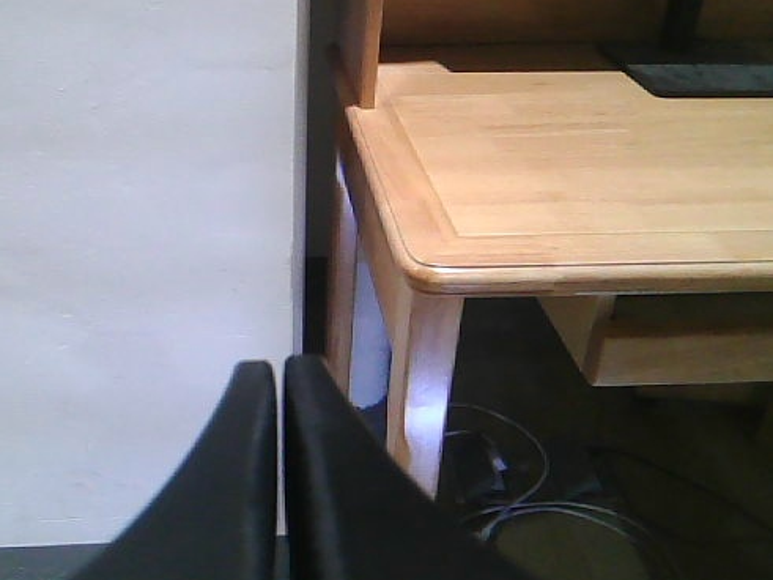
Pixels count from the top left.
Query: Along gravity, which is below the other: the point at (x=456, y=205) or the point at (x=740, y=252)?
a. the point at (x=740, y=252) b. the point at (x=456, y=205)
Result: b
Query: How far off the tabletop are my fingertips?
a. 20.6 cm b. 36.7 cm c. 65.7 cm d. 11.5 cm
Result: a
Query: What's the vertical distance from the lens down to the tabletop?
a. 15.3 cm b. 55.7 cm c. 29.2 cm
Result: c
